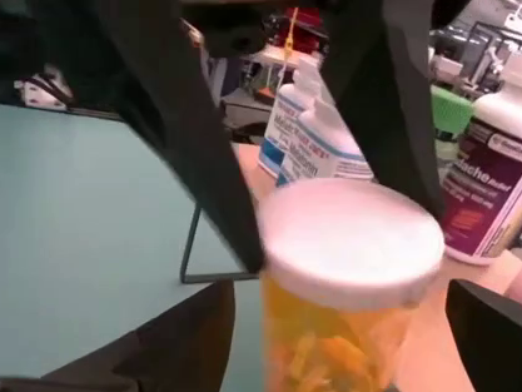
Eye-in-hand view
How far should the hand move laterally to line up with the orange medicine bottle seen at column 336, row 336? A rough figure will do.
Left: 2 mm.
